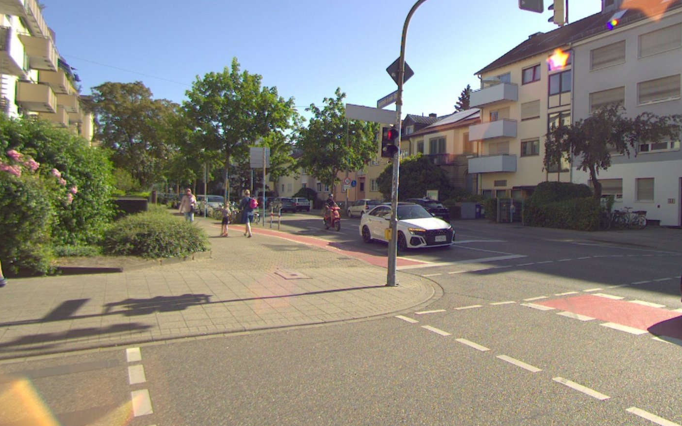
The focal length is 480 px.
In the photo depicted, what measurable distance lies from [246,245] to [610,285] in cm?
942

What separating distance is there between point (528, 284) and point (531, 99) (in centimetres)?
3063

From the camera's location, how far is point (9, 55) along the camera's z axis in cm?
2090

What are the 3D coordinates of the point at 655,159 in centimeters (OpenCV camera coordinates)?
(1842, -301, 2627)

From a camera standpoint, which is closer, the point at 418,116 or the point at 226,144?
the point at 226,144

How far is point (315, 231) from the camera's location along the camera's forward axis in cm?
2069

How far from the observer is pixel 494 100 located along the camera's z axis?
38.9 m

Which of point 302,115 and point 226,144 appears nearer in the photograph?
point 226,144

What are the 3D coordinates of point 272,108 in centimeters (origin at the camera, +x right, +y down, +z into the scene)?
(-433, -648, 3151)

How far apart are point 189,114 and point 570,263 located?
2643cm

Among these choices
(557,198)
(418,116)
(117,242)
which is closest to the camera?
(117,242)

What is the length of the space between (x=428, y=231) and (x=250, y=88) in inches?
864

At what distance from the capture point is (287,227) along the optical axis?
2250 cm

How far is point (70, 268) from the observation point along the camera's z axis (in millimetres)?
9148

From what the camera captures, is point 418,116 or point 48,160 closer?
point 48,160

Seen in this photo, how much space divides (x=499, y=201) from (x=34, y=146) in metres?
24.4

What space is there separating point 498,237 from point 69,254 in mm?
13326

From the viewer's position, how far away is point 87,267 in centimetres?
926

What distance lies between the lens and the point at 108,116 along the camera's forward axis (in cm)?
6146

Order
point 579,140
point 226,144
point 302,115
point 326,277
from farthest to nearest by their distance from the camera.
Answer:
point 302,115 → point 226,144 → point 579,140 → point 326,277

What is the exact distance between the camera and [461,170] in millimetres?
43345

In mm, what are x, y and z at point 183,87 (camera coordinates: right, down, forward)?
(-9290, -7236, 29644)

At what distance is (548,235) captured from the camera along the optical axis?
19672 millimetres
